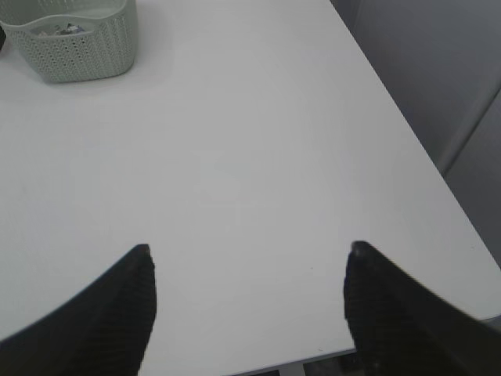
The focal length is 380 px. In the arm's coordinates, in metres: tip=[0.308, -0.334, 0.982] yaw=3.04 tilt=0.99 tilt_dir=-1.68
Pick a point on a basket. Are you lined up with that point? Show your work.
Basket: at (77, 40)
Spot straight below the gripper: (241, 352)
Gap right in the image ≈ -0.190 m
Gap up in the image ≈ 0.334 m
Image right, in the arm's axes = (cos(yaw), sin(yaw)) = (cos(3.04), sin(3.04)) = (-0.995, 0.101)
Image up, in the arm's axes = (-sin(yaw), cos(yaw)) = (-0.101, -0.995)
Move = gap right · image right + gap up · image up = -0.190 · (-0.995, 0.101) + 0.334 · (-0.101, -0.995) = (0.155, -0.352) m
New position = tip + move = (0.308, -0.334) + (0.155, -0.352) = (0.463, -0.686) m
Length of the move = √(0.155² + (-0.352)²) = 0.385 m
Lined up (within 0.02 m)? 0.385 ≥ 0.02, so no
